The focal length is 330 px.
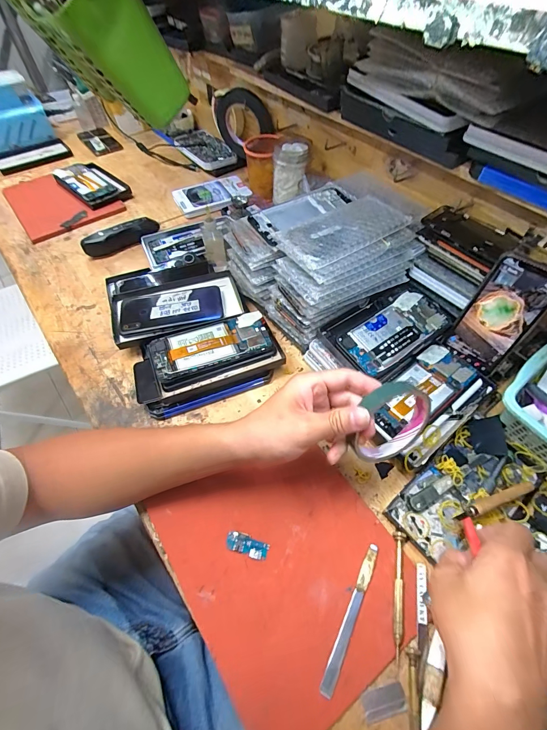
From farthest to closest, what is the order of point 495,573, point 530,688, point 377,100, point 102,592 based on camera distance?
point 102,592, point 377,100, point 495,573, point 530,688

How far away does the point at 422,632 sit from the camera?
30.0 cm

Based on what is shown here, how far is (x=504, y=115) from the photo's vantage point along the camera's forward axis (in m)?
0.323

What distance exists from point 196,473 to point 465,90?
45.8 centimetres

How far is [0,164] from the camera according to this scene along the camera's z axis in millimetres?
762

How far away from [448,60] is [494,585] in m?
0.461

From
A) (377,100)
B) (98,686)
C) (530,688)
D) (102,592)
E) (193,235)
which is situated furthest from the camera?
(193,235)

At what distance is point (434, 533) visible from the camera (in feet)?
1.152

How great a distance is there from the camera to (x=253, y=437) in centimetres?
29.0

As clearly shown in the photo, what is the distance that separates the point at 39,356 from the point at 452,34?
93.6 centimetres

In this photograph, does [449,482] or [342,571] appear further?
[449,482]

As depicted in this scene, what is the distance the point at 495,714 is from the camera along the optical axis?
0.610ft

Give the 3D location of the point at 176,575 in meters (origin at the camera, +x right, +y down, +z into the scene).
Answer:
(-0.098, 0.212, 0.327)

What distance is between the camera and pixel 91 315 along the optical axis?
0.525m

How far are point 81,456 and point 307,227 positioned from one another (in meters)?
0.381

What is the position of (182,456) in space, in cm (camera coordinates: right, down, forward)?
(-8.9, 8.9, 31.7)

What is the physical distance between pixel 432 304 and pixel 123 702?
0.576m

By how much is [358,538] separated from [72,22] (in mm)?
520

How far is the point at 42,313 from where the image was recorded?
0.520m

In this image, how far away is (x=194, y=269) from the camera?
54.4 cm

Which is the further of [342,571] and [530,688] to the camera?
[342,571]

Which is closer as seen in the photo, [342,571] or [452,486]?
[342,571]

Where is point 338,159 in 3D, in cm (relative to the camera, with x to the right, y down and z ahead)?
(11.7, -37.2, 59.4)
